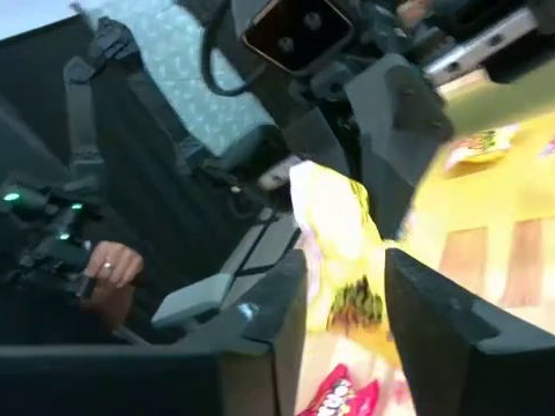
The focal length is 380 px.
**Question:** What about the red candy packet seen at [337, 383], within 10 centimeters of the jaw tips?
**Answer:** No.

**Question:** Is the yellow packet seen at [480, 148] positioned to the left or right of the gripper in this frame?
**Answer:** Right.

**Question:** Estimate depth: the yellow packet seen at [480, 148].
**Answer:** 42 centimeters.

